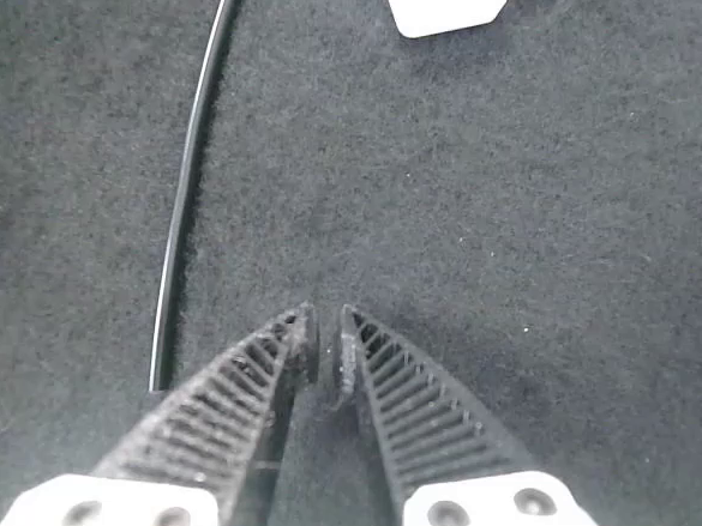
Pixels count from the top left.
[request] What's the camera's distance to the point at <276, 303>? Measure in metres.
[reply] around 0.145 m
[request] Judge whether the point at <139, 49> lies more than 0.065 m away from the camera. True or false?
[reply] true
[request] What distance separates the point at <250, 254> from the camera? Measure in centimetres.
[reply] around 14.6 cm
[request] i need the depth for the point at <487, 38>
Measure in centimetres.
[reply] around 15.4 cm
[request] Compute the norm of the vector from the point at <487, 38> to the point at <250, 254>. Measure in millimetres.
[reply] around 91 mm
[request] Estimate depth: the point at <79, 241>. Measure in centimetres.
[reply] around 14.5 cm
